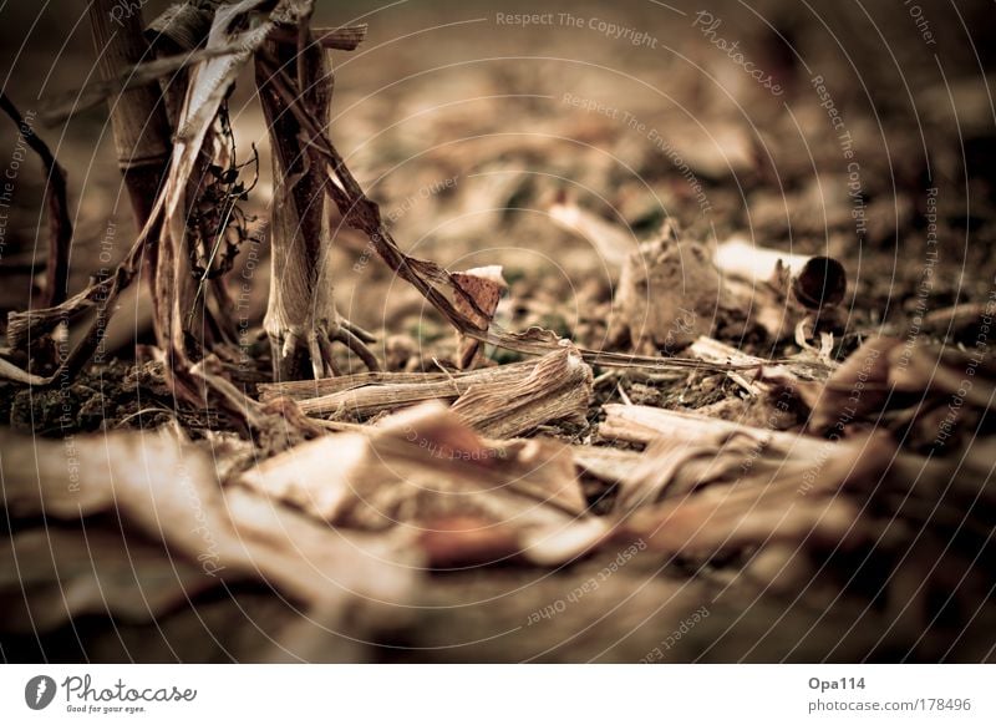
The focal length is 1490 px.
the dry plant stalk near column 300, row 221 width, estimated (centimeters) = 2
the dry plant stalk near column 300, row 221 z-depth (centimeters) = 54
